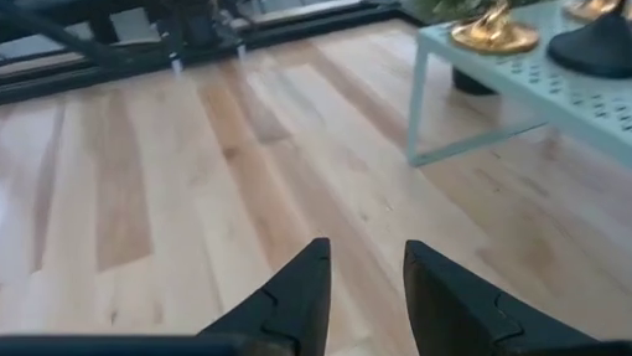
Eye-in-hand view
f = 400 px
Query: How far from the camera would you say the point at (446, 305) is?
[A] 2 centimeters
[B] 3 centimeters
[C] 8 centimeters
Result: C
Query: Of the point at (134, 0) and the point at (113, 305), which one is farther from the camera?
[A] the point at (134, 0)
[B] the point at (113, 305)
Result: A
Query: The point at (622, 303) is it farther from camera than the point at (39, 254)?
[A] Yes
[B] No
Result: B
